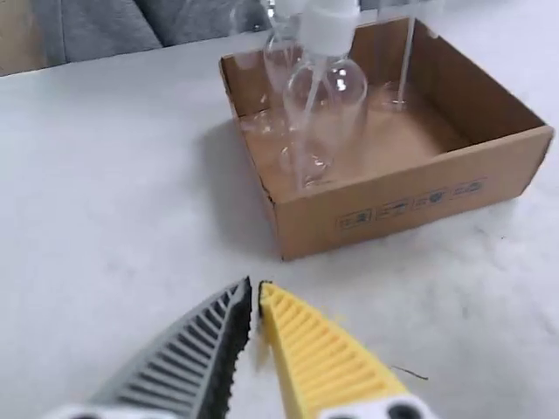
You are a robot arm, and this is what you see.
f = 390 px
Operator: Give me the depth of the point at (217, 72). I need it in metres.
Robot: 0.427m
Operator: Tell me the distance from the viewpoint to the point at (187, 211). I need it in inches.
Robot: 12.1in
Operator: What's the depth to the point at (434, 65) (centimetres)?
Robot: 36.6cm
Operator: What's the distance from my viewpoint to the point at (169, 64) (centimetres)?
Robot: 43.9cm
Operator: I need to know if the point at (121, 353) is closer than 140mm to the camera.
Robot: no
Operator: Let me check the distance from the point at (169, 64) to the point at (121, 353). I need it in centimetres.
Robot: 31.9cm
